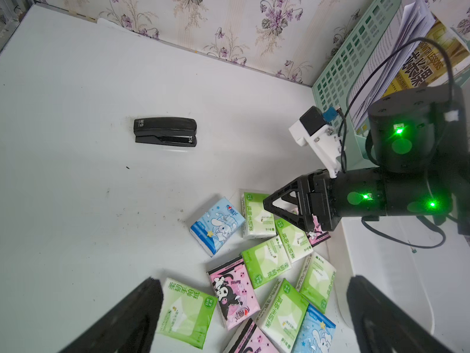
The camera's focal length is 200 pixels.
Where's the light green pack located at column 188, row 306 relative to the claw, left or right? left
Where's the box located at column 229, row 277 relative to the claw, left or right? left
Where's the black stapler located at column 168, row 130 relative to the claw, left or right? left
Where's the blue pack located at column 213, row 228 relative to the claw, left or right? left
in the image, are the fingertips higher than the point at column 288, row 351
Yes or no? Yes
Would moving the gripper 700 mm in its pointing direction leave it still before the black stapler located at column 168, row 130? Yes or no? No
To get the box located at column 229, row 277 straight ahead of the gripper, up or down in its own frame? down
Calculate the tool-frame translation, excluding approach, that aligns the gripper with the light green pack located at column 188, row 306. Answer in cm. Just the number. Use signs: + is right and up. [-8.6, -16.5]
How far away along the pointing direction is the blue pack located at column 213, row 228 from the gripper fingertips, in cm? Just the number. 17.8
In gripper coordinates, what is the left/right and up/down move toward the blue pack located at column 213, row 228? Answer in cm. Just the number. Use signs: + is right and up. [-6.6, -12.3]
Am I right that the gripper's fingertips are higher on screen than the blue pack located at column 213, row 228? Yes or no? No
